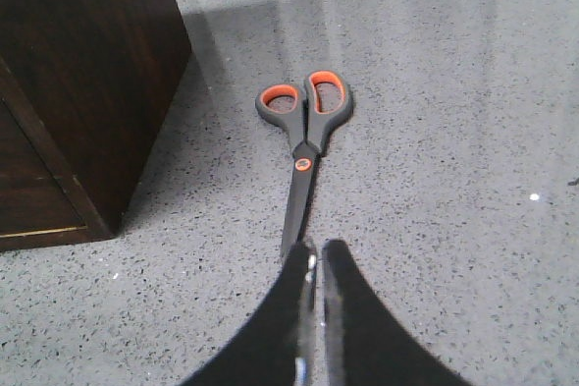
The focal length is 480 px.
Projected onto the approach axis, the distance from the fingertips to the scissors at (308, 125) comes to 9.8 in.
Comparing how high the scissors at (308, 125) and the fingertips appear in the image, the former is higher.
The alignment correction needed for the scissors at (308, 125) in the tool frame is 0.2 in to the left and 1.7 in down.
